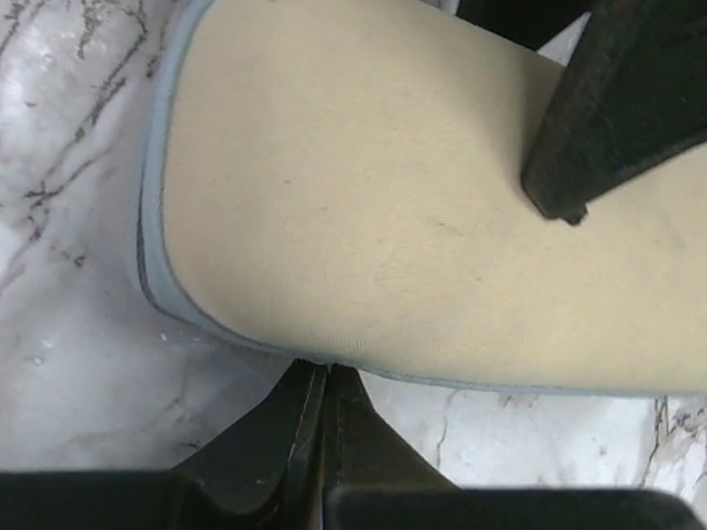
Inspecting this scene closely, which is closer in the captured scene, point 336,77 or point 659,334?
point 336,77

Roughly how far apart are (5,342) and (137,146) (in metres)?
0.048

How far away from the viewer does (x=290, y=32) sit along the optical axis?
100 mm

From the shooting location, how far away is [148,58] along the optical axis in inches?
5.36

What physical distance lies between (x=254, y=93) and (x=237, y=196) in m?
0.016

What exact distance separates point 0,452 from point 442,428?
111 mm

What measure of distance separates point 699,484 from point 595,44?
8.59 inches

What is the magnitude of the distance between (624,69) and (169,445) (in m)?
0.116

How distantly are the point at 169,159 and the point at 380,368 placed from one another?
0.053 meters

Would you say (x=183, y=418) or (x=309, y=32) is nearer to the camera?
(x=309, y=32)

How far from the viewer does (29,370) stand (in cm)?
12.4

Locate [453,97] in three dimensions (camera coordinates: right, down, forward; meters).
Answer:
(0.018, -0.029, 0.112)

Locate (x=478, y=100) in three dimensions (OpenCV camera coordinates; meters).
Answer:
(0.022, -0.030, 0.115)

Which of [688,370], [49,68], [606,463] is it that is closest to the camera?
[49,68]

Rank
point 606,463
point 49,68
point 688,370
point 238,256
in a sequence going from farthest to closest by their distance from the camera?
point 606,463
point 688,370
point 49,68
point 238,256

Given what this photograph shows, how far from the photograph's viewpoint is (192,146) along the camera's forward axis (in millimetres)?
97

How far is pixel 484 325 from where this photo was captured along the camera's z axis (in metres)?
0.117

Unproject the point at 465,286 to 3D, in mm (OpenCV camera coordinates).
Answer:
(20, 4, 113)

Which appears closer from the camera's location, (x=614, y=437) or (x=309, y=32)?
(x=309, y=32)

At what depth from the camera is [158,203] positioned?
0.099 m

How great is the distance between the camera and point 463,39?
0.116 metres

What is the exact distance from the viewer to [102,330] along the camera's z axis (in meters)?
0.131

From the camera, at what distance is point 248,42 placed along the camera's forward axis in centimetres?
9.9
